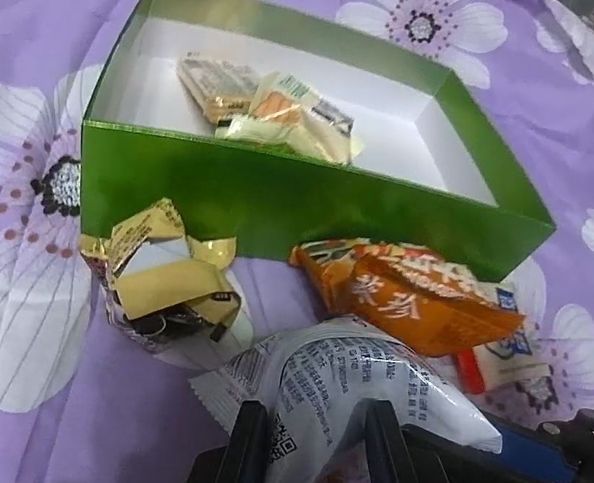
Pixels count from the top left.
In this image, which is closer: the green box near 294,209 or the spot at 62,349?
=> spot at 62,349
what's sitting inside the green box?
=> a few small pale yellow packets are inside the green box.
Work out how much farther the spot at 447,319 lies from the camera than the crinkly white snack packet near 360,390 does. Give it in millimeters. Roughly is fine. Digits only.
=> 58
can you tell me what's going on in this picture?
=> a gripper is at a white wrapped packet, with other small packets and an open box around it on a patterned cloth.
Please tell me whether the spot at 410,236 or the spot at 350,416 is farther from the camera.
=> spot at 410,236
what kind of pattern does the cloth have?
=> it has big white flowers with dark centers on a purple background.
